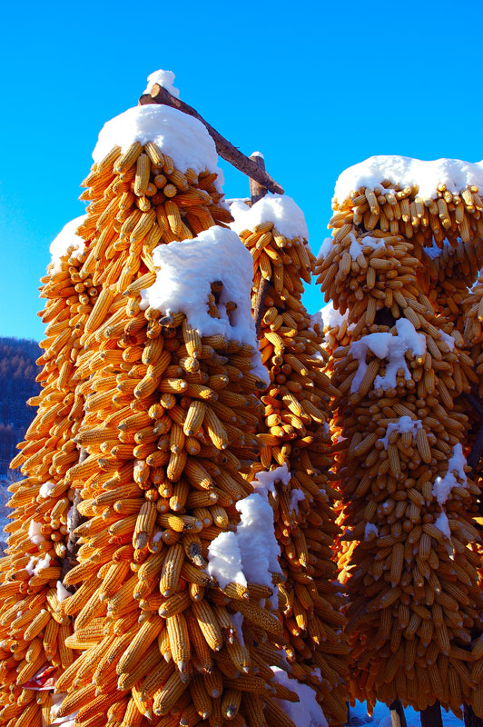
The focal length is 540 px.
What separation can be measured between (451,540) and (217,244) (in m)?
2.41

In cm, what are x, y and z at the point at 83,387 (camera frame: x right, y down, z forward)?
(-64, 10, 219)

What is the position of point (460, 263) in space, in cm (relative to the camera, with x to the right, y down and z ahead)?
(183, -83, 452)

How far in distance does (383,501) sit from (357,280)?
152 centimetres

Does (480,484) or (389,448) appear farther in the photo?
(480,484)

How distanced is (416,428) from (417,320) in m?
0.74

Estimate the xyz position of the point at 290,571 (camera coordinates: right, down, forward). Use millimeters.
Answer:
(260, 1091, 2852)

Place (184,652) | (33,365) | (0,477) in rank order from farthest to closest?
(33,365), (0,477), (184,652)

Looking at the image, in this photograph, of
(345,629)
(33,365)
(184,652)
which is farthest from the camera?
(33,365)

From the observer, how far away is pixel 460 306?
4555mm

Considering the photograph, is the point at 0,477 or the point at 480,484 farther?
the point at 0,477

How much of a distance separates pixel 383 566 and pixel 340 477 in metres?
0.63

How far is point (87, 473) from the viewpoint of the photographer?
6.54 ft

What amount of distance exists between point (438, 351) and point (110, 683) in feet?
9.15

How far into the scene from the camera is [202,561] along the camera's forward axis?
1.81 metres

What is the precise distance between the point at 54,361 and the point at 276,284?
1.31m

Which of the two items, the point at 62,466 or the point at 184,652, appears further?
the point at 62,466

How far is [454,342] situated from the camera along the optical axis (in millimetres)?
3854

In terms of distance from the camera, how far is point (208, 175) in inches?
100

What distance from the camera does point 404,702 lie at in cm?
329

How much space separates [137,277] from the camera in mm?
2295

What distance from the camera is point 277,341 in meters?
3.02

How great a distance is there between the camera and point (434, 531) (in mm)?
3328
